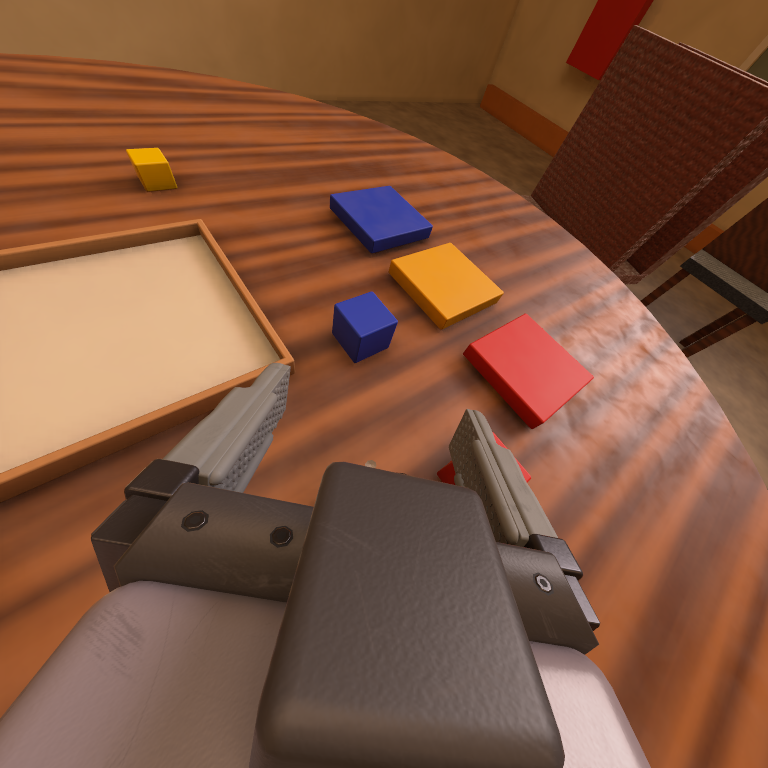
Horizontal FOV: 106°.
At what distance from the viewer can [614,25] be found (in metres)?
2.376

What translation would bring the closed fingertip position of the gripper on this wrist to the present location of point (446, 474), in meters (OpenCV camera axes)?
(0.055, 0.059, 0.072)

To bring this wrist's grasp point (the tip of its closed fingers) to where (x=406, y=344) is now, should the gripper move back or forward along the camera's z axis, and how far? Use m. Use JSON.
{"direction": "forward", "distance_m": 0.152}

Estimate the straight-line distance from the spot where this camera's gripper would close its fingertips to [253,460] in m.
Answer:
0.066

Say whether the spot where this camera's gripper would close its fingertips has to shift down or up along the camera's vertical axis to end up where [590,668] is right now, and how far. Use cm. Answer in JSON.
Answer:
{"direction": "down", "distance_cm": 4.0}

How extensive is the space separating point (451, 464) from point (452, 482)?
0.020 metres

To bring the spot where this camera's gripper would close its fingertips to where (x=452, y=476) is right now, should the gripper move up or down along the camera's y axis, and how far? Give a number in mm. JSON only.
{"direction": "down", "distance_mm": 58}

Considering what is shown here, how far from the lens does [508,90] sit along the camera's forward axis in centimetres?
327.9

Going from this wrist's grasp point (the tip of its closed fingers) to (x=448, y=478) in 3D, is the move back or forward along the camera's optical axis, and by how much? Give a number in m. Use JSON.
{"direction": "forward", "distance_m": 0.072}

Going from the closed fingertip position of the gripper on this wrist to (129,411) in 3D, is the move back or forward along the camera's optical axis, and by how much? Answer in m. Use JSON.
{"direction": "forward", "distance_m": 0.054}

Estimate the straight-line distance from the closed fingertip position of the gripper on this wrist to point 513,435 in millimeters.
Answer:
184

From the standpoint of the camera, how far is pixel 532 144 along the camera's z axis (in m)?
3.173

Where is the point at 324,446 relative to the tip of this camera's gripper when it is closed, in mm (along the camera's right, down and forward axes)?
(-44, 38, 79)

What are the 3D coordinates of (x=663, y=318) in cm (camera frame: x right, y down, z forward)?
(188.1, -44.1, 192.9)

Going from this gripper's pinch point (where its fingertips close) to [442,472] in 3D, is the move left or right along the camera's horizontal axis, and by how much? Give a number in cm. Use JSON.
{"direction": "right", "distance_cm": 5.2}

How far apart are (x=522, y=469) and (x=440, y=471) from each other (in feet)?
0.202

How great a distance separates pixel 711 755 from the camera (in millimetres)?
188

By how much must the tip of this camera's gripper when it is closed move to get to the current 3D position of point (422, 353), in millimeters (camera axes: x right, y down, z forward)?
(46, -46, 151)

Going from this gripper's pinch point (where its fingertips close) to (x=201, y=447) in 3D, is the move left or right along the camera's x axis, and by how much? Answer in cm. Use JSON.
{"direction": "left", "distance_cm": 5.0}
